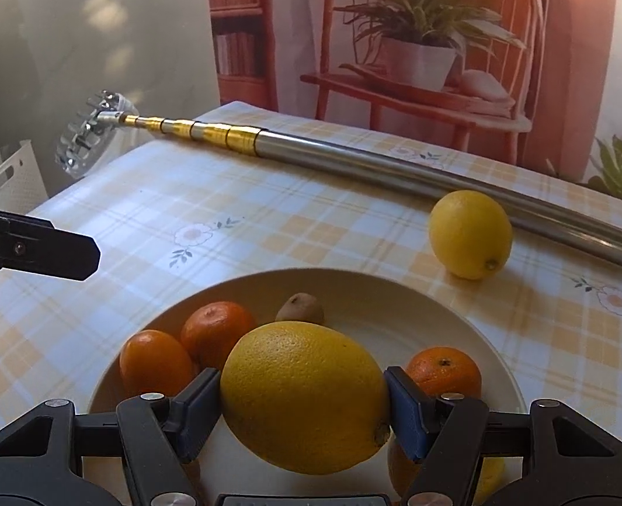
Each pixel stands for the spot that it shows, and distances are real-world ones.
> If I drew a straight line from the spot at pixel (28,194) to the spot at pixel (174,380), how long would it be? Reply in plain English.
Straight line: 113.9 cm.
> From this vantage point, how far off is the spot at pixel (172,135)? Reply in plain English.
Roughly 51.8 cm.
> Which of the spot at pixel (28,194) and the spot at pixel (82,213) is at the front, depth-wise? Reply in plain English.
The spot at pixel (82,213), it seems.
